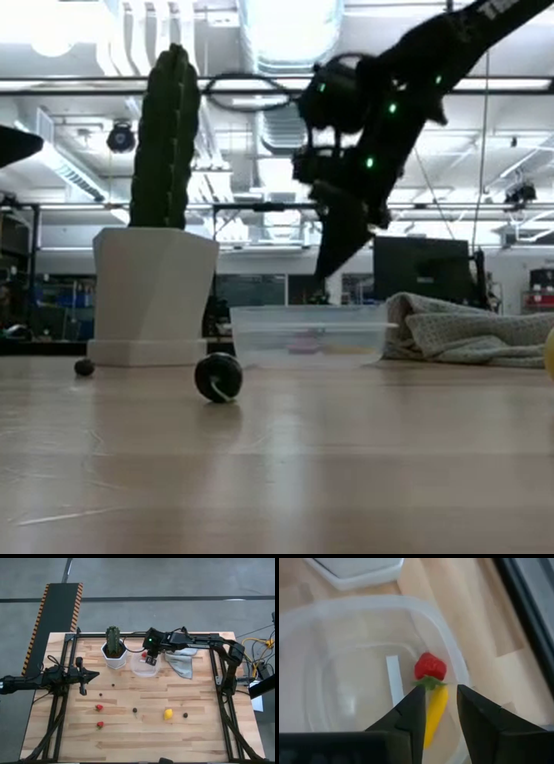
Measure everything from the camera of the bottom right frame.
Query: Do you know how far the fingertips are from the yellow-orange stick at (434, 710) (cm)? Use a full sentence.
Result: The distance from the fingertips to the yellow-orange stick at (434, 710) is 6.9 centimetres.
